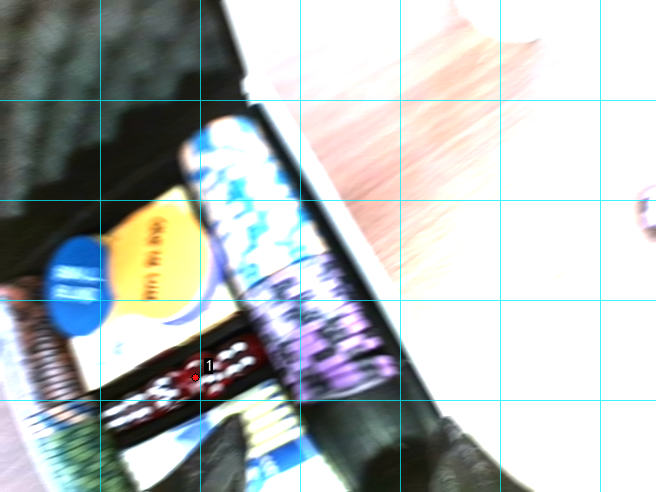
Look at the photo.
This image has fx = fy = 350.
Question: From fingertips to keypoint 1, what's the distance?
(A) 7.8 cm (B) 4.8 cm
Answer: A

